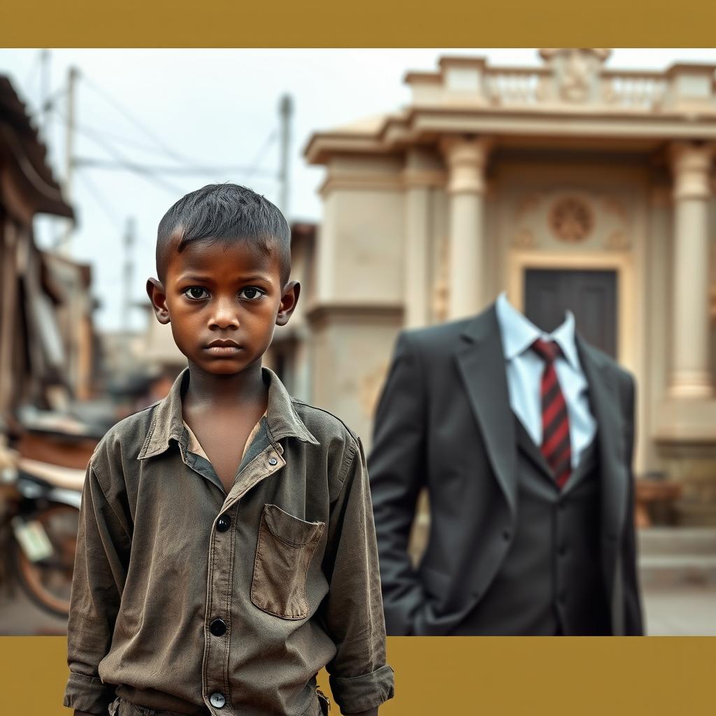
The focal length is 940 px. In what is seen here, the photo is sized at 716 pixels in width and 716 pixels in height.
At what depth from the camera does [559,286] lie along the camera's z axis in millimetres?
9953

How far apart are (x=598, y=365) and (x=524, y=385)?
0.74ft

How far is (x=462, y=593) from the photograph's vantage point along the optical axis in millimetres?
2107

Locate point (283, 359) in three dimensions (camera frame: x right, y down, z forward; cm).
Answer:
(-104, 2, 1312)

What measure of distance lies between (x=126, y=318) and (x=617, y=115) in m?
23.7

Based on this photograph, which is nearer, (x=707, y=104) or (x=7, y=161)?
(x=7, y=161)

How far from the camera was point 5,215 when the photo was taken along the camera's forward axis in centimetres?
809

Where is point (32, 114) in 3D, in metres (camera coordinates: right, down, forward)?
(-2.45, -1.83, 7.04)

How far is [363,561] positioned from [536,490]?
91cm

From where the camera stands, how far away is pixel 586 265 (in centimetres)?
998

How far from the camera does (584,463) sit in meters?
2.16

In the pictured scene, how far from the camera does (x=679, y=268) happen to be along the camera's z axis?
31.4ft

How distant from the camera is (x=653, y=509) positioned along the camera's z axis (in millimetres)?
9109

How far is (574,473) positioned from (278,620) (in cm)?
111

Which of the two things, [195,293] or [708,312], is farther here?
[708,312]

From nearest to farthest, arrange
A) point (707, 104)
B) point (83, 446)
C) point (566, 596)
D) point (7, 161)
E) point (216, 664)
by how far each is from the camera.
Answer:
point (216, 664), point (566, 596), point (83, 446), point (7, 161), point (707, 104)

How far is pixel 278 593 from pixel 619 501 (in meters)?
1.11

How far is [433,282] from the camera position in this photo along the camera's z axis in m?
9.94

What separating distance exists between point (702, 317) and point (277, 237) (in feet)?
29.7

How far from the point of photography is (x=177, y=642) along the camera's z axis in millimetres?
1193

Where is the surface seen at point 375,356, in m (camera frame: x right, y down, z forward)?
(0.18, -0.01, 9.98)

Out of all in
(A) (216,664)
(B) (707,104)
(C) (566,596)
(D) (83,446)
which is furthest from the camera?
(B) (707,104)

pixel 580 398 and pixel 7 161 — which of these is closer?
pixel 580 398
